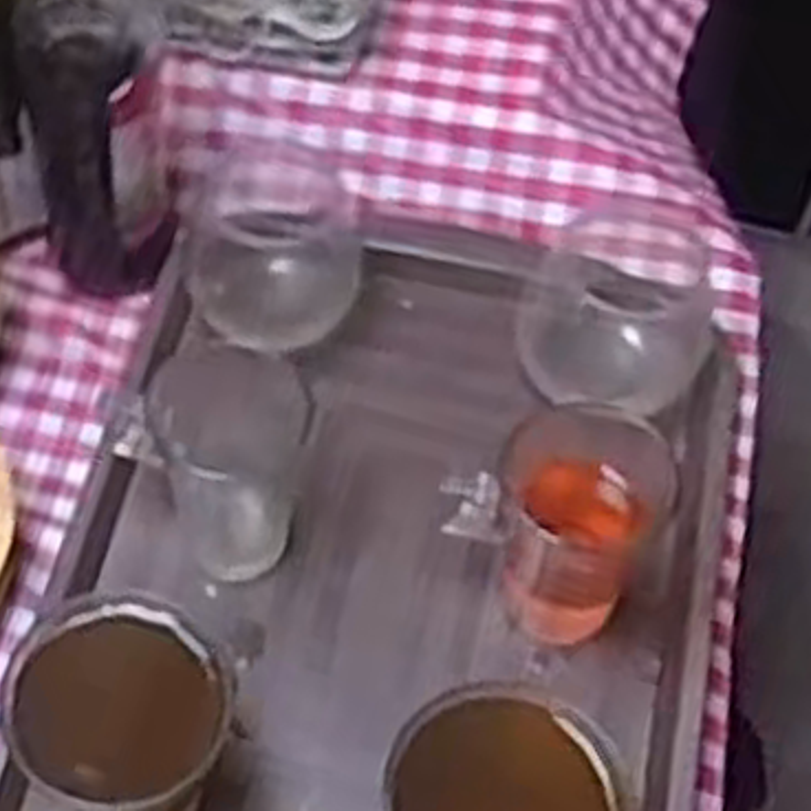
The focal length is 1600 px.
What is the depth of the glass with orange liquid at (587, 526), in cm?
73.2
